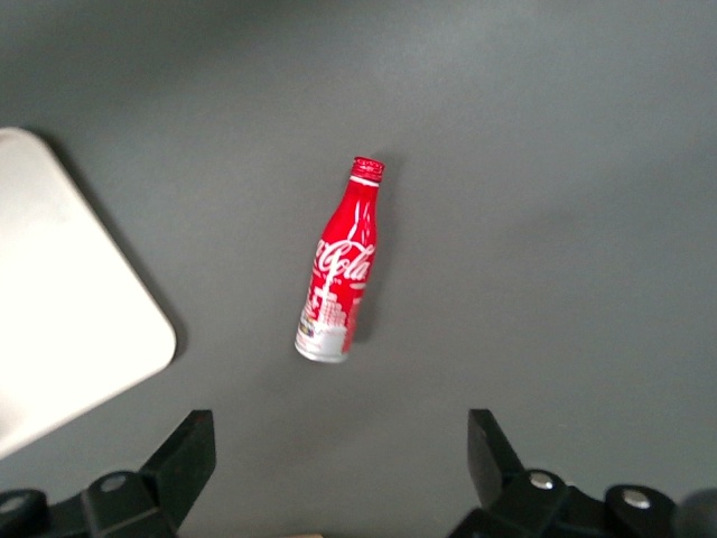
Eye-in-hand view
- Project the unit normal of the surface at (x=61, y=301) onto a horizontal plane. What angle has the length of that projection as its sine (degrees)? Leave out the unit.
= 0
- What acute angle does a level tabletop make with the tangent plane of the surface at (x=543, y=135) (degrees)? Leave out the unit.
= 0
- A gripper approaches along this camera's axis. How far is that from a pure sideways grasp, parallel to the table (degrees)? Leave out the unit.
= 77
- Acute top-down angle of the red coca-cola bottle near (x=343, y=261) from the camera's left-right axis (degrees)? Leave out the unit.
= 76
